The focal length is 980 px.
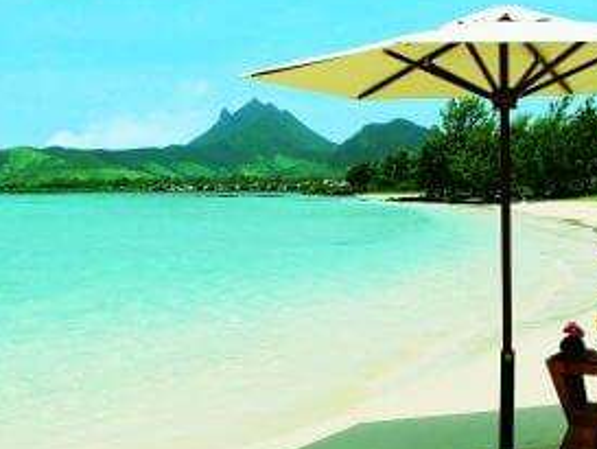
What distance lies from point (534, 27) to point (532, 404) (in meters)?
4.66

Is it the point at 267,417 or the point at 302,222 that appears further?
the point at 302,222

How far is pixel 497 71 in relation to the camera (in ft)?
25.9

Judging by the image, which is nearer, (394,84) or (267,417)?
(394,84)

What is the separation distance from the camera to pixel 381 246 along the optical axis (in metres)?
38.2

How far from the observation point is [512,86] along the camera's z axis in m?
7.96

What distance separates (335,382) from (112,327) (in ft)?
20.6

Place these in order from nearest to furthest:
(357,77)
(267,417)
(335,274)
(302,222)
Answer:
1. (357,77)
2. (267,417)
3. (335,274)
4. (302,222)

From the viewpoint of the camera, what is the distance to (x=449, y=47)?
702 cm

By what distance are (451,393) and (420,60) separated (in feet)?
16.4

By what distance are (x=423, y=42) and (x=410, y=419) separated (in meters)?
4.57

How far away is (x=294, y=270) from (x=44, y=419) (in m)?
17.9

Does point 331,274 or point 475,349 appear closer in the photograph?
point 475,349

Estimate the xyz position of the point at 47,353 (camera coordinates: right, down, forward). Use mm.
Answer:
(-3847, 1972, 14795)

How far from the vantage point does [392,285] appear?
23.4m

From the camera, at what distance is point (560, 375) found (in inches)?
292

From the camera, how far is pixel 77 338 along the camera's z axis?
16283mm

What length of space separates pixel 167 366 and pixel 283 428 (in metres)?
3.95

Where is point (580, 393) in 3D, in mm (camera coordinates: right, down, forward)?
(2098, 1261, 7677)

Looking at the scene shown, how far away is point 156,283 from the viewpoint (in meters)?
25.2

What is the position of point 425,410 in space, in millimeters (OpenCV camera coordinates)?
(1270, 1891, 10261)

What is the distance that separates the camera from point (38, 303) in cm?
2152

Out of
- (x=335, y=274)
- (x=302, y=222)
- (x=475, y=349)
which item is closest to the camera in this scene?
(x=475, y=349)
